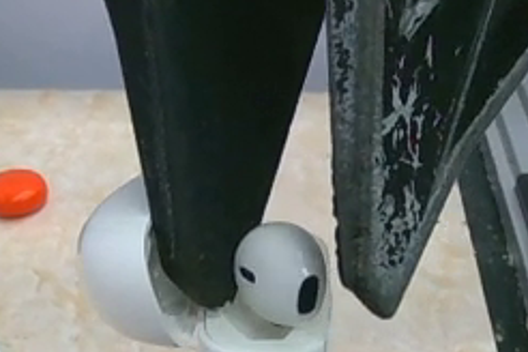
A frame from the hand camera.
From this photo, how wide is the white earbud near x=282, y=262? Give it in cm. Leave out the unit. 1.3
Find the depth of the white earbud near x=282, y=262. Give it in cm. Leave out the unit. 12.4
